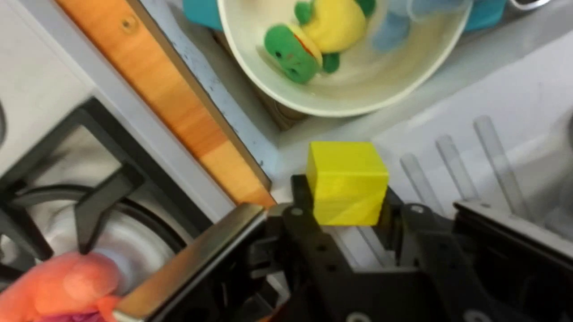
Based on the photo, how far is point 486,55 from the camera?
15.8 centimetres

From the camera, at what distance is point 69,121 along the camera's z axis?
0.465 feet

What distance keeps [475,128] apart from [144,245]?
170 mm

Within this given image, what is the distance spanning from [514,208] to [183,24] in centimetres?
19.9

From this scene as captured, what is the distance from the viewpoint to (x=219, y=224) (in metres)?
0.118

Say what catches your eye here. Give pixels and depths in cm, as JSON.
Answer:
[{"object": "yellow cube", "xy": [348, 185], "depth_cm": 13.9}, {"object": "teal-handled pot", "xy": [340, 111], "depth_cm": 18.1}, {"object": "white grooved ledge", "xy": [472, 150], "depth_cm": 15.7}, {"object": "wooden strip", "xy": [214, 145], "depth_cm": 16.5}]

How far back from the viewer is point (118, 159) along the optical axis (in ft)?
0.473

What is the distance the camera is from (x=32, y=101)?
0.145 m

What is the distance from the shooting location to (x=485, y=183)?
0.537 feet

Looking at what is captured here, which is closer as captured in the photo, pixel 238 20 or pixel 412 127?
pixel 412 127

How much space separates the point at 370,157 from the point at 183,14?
0.131 m

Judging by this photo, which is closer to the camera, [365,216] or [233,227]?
[233,227]

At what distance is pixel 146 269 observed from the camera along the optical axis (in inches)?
6.70

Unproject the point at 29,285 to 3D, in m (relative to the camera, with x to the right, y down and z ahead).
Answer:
(-0.114, 0.056, 0.146)

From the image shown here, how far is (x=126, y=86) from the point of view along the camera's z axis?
149mm

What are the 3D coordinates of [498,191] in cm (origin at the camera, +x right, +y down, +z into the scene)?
(10.6, 1.5, 16.5)

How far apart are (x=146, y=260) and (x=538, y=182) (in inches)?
7.85

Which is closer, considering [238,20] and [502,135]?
[502,135]
